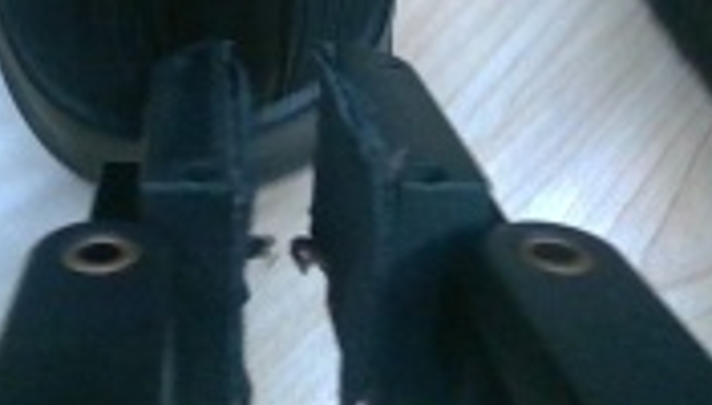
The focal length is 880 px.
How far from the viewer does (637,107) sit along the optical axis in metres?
0.202

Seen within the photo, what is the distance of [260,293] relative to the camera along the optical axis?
185 millimetres

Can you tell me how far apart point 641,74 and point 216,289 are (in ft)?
0.484

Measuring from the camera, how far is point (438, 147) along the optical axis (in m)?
0.088

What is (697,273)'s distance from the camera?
19.8cm

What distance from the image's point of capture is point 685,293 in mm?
197

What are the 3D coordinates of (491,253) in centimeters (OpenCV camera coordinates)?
(1.1, 0.4, 7.9)

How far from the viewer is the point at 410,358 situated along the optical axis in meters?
0.087

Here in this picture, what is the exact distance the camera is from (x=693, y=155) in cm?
20.2

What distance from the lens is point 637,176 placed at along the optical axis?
0.655ft

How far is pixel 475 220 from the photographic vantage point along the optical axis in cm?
8.3

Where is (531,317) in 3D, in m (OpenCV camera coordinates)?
(0.013, 0.008, 0.071)

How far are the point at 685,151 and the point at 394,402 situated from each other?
134 mm

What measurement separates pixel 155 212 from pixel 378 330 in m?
0.024

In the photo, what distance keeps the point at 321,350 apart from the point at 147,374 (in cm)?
12.5

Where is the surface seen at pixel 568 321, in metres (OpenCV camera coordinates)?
(0.015, 0.009, 0.071)
